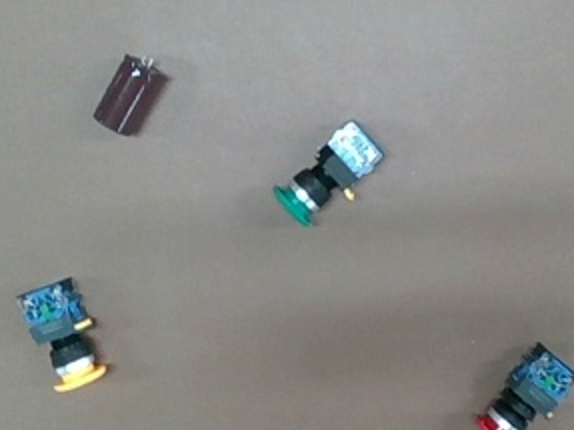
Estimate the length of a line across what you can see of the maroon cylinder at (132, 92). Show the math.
Actual span ~ 5.6 cm
Edges: (112, 128), (151, 58)
Span in pixels = sqrt((151 - 112)**2 + (128 - 58)**2) = 80 px
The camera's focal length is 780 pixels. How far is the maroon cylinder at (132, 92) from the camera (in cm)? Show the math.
Distance from the camera = focal length * actual span / span in pixels = 780 * 5.6 / 80 = 54.6 cm
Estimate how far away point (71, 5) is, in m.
0.555
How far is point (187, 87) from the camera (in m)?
0.562
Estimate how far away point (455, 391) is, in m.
0.595
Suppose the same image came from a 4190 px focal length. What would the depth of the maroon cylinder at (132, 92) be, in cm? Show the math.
Distance from the camera = focal length * actual span / span in pixels = 4190 * 5.6 / 80 = 293.3 cm
